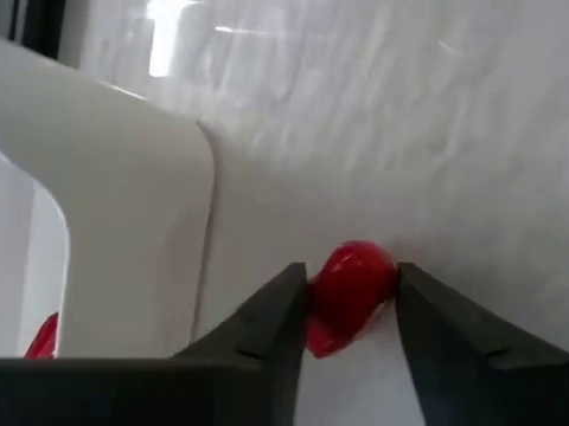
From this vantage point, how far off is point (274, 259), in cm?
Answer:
The depth is 13.4 cm.
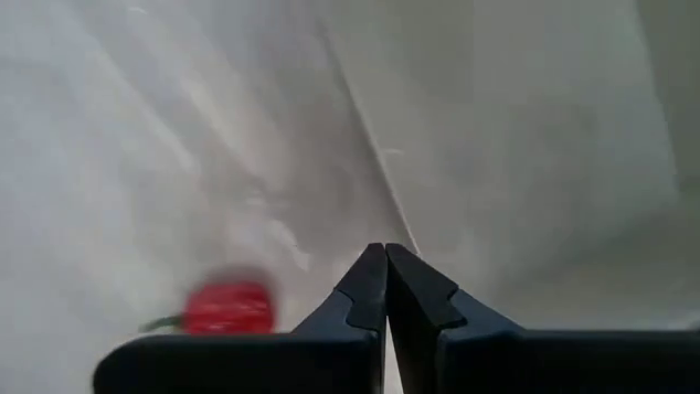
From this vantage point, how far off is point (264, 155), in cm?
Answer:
The depth is 15.0 cm.
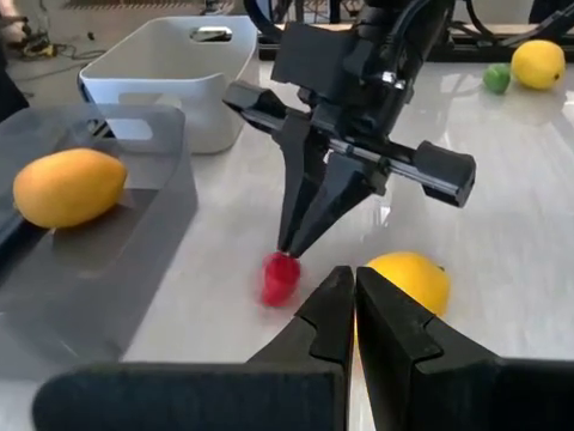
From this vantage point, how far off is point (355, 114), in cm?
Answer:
The depth is 23.5 cm.
